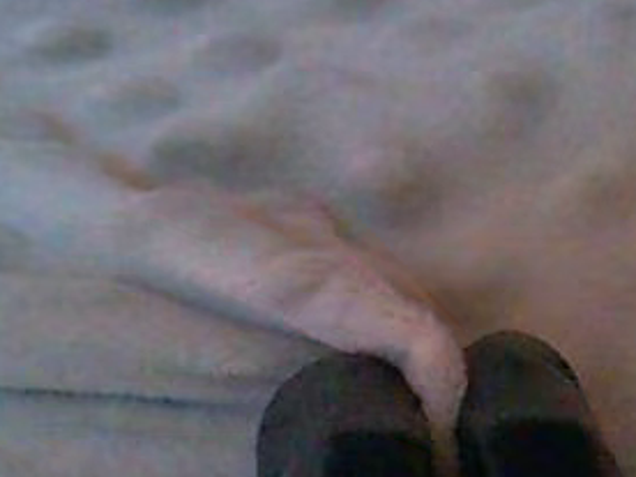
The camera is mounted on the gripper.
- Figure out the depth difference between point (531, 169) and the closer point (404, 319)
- 0.028 m.
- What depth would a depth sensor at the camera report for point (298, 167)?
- 0.123 m.
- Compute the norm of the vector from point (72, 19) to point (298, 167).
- 0.051 m.
